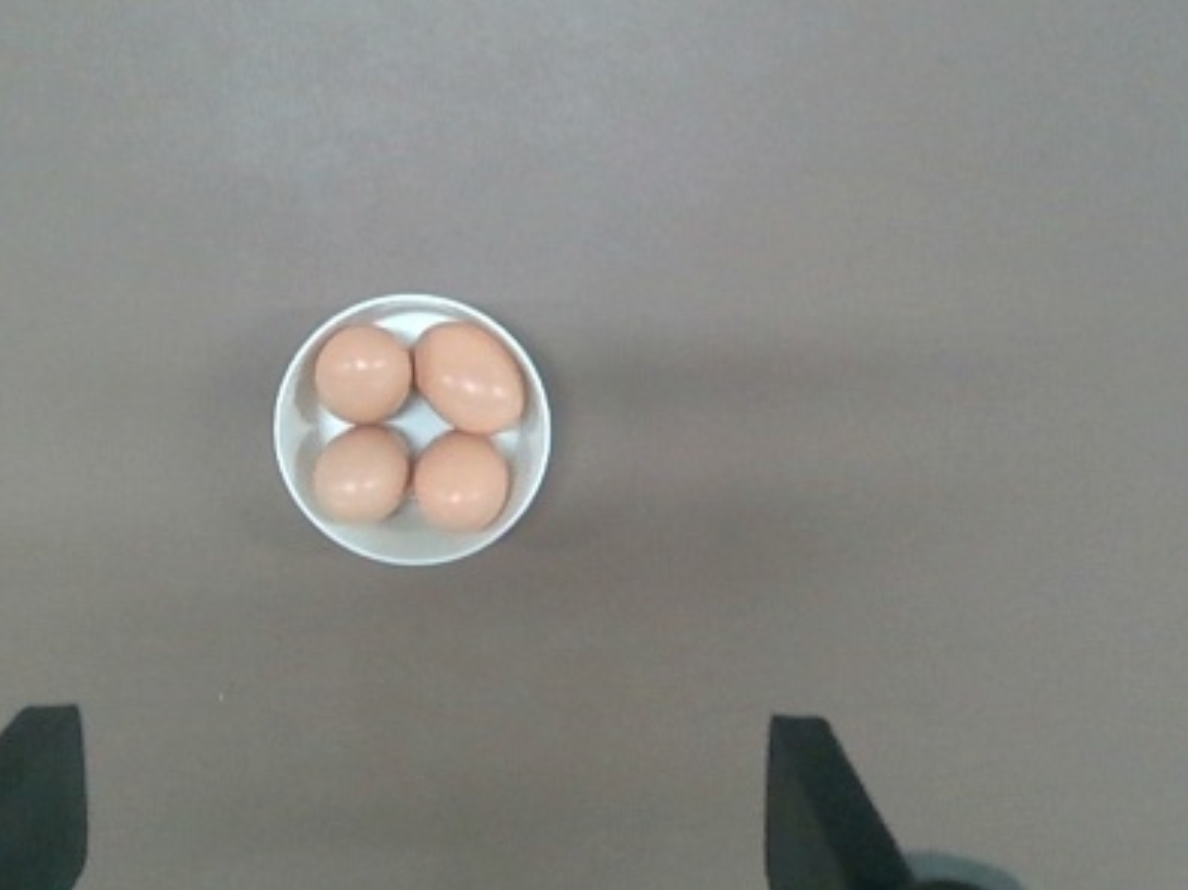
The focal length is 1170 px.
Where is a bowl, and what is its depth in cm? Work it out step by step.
Location: (401, 539)
Opposite edges: (275, 429), (548, 429)
Size in pixels = 548 - 275 = 273 px
Actual size ≈ 12.0 cm
Distance = focal length × actual size / size in pixels = 1170 × 12.0 / 273 = 51.4 cm
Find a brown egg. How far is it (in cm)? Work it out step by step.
Location: (467, 374)
Opposite edges: (424, 332), (514, 422)
Size in pixels = √((514 - 424)² + (422 - 332)²) = 127 px
Actual size ≈ 5.5 cm
Distance = focal length × actual size / size in pixels = 1170 × 5.5 / 127 = 50.7 cm
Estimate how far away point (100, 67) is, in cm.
52.9
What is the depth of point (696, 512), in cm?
55.7
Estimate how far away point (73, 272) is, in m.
0.54
